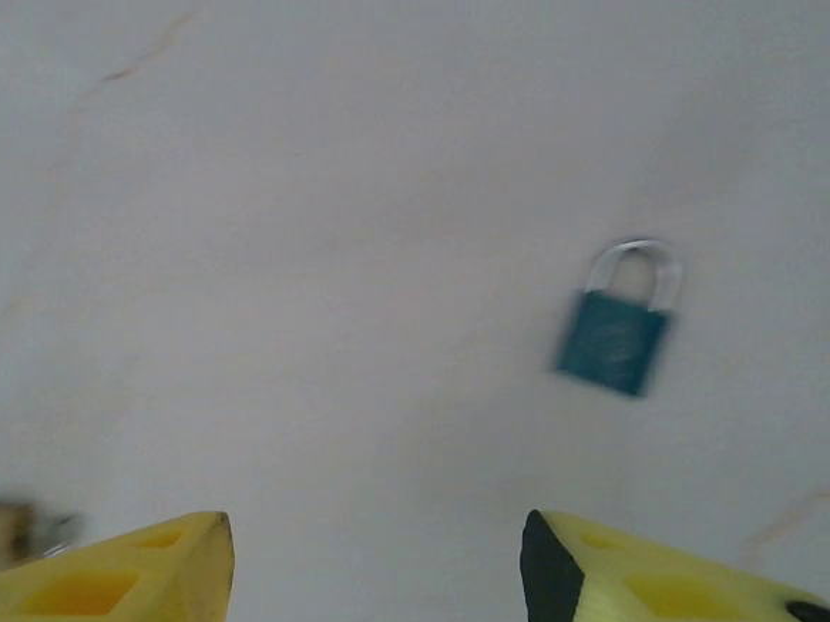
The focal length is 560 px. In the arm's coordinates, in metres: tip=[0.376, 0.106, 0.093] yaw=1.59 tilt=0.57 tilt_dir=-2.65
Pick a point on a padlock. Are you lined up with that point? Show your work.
Padlock: pixel (612, 340)
Spot straight below the gripper: (451, 460)
Gap right in the picture ≈ 0.045 m
Gap up in the picture ≈ 0.036 m
Picture right, in the arm's axes = (cos(yaw), sin(yaw)) = (cos(1.59), sin(1.59)) = (-0.019, 1.000)
Picture up, in the arm's axes = (-sin(yaw), cos(yaw)) = (-1.000, -0.019)
Move = gap right × picture right + gap up × picture up = 0.045 × (-0.019, 1.000) + 0.036 × (-1.000, -0.019) = (-0.037, 0.044) m
Target = tip + move = (0.376, 0.106) + (-0.037, 0.044) = (0.339, 0.150) m
Distance to move = √((-0.037)² + 0.044²) = 0.057 m
Lined up (within 0.02 m)? 0.057 ≥ 0.02, so no
